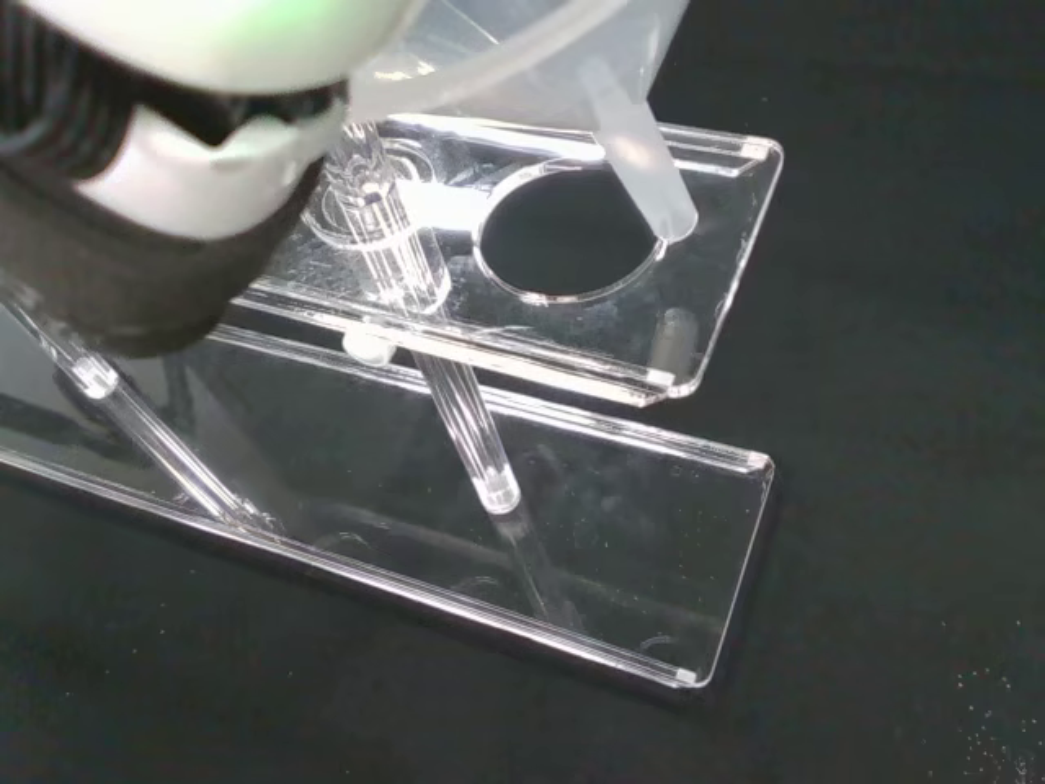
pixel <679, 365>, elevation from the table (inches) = 7.0
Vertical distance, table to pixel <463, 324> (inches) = 7.0
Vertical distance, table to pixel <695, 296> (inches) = 7.0
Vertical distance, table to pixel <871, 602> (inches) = 0.0
